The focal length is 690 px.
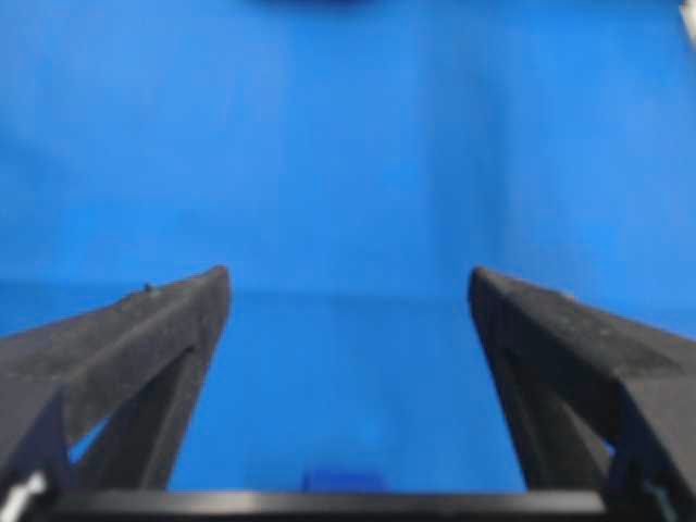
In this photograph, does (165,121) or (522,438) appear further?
(165,121)

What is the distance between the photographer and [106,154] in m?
0.448

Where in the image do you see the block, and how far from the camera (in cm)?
[343,479], 31.6 cm

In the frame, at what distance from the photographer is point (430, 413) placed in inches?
14.87

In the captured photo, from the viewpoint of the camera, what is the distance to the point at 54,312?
39.0 centimetres

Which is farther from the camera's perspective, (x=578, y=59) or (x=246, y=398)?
(x=578, y=59)

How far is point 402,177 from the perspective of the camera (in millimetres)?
458

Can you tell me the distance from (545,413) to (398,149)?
35.4 centimetres

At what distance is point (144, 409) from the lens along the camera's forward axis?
0.135 m

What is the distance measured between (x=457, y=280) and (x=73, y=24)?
0.337m

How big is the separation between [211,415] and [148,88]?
241mm

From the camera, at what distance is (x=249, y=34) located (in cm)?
51.7

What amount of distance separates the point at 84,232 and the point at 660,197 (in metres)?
0.376

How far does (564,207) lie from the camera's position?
1.499 ft

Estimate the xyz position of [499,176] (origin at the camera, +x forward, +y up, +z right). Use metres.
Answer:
(0.466, 0.054, 0.110)

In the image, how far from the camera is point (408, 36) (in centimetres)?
53.0

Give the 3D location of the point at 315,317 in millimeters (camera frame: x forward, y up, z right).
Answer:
(402, -35, -11)
